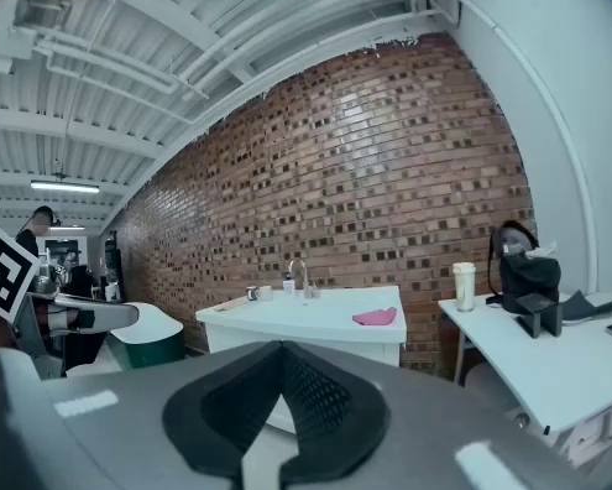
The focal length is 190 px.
Which of the point at column 442, row 321 and the point at column 246, row 277 is the camera farther from?
The point at column 246, row 277 is deeper.
How far is the cabinet seen at column 301, row 317 from where the picture was taken (metres)?
That's 0.81 metres.
Depth-wise, the point at column 173, row 151 or the point at column 262, row 251: which comes first?
Pretty sure it's the point at column 262, row 251.
Taking 0.4 metres as the threshold, is the point at column 413, row 188 beyond it from the camera? Return a boolean.
true
